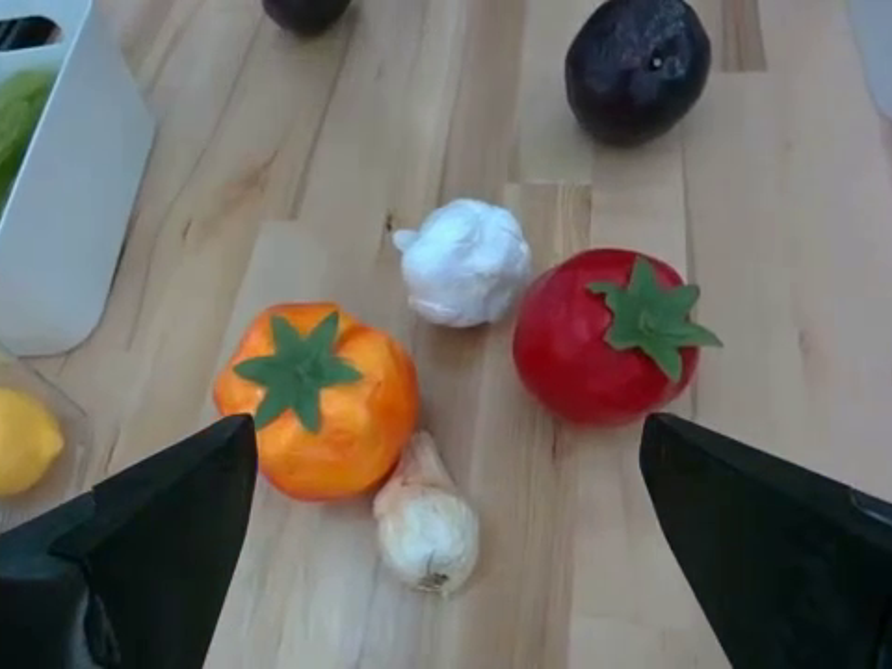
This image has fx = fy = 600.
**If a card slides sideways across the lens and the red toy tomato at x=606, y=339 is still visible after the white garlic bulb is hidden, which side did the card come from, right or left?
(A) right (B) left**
B

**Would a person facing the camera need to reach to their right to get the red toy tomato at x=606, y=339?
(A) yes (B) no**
B

